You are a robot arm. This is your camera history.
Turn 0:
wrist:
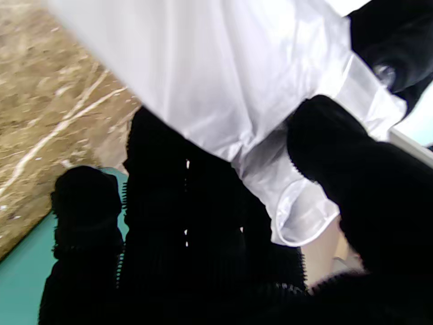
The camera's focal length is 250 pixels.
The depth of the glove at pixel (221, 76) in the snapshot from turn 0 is 0.086 m.
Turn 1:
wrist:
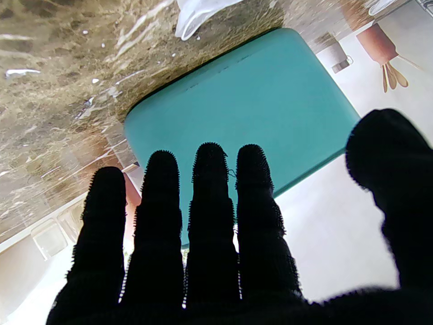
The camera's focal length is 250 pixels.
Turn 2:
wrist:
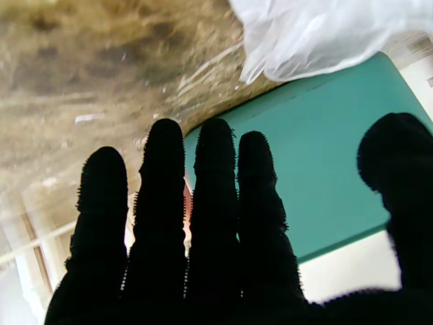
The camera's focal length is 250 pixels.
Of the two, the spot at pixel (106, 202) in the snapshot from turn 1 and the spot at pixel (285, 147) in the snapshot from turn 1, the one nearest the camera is the spot at pixel (106, 202) in the snapshot from turn 1.
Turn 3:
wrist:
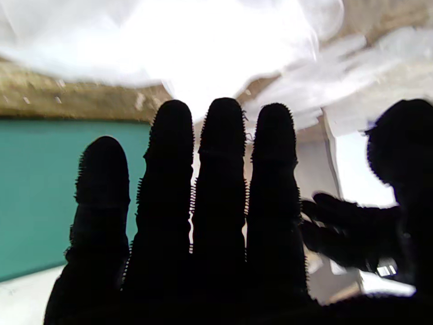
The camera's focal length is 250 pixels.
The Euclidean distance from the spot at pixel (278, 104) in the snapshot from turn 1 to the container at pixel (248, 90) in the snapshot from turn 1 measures 0.033 m.
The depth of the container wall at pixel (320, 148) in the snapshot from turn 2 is 0.221 m.
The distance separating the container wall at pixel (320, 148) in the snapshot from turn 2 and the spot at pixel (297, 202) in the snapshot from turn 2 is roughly 0.052 m.
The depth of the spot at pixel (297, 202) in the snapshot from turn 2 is 0.217 m.
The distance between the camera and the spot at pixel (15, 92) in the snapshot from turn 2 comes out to 0.097 m.
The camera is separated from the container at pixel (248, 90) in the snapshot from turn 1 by 0.250 m.
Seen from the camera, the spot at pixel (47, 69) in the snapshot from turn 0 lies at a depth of 0.180 m.
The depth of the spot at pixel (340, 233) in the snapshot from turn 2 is 0.207 m.
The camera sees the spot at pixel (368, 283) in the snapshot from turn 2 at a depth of 0.544 m.
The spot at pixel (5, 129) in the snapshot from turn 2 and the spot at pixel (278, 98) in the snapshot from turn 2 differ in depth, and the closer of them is the spot at pixel (5, 129) in the snapshot from turn 2.
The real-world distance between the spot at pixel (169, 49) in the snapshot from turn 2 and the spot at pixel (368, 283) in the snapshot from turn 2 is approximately 0.644 m.
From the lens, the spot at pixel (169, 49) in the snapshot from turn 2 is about 0.111 m away.
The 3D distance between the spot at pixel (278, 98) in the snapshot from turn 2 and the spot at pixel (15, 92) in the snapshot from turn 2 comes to 0.194 m.
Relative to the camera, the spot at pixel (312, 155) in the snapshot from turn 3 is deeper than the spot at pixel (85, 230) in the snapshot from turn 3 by 0.983 m.
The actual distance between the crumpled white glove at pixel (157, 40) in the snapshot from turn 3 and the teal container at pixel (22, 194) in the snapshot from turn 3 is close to 0.189 m.
